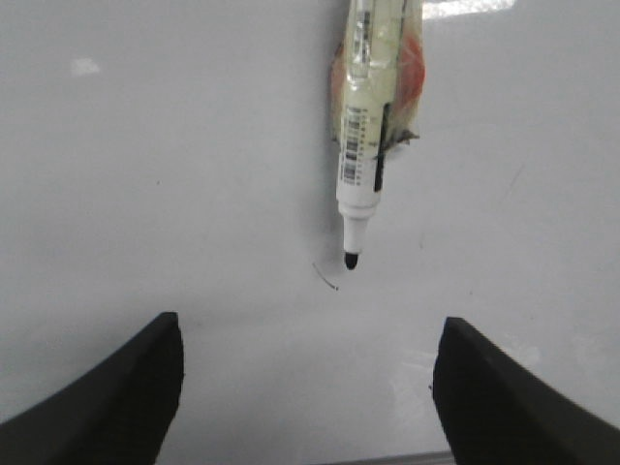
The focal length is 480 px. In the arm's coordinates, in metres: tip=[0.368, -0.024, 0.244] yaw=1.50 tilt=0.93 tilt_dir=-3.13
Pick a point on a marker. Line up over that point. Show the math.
Marker: at (375, 99)
Spot straight below the gripper: (329, 426)
Error right in the image ≈ 0.019 m
Error up in the image ≈ 0.067 m
Image right, in the arm's axes = (cos(yaw), sin(yaw)) = (cos(1.50), sin(1.50)) = (0.071, 0.997)
Image up, in the arm's axes = (-sin(yaw), cos(yaw)) = (-0.997, 0.071)
Move = error right * image right + error up * image up = 0.019 * (0.071, 0.997) + 0.067 * (-0.997, 0.071) = (-0.065, 0.024) m
Target = tip + move = (0.368, -0.024) + (-0.065, 0.024) = (0.303, 0.000) m
Distance to move = sqrt((-0.065)^2 + 0.024^2) = 0.069 m
Lined up before the move (within 0.02 m)? 0.069 >= 0.02, so no
